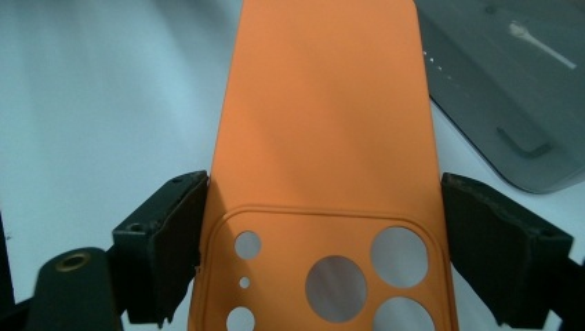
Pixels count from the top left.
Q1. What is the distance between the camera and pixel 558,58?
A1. 18.4 centimetres

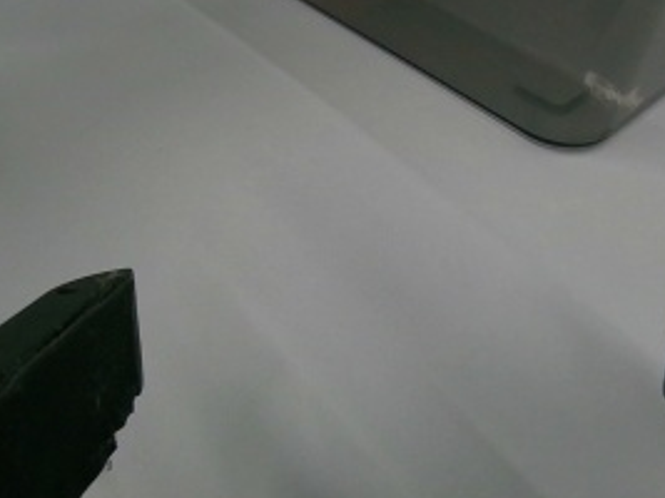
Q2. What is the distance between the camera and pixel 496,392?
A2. 13.6 centimetres

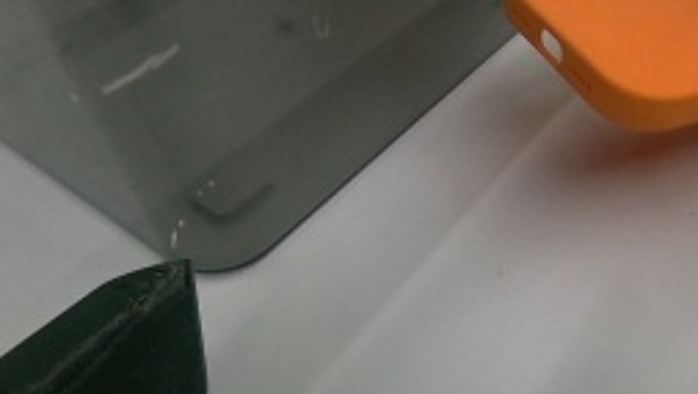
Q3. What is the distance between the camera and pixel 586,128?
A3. 22.1 centimetres

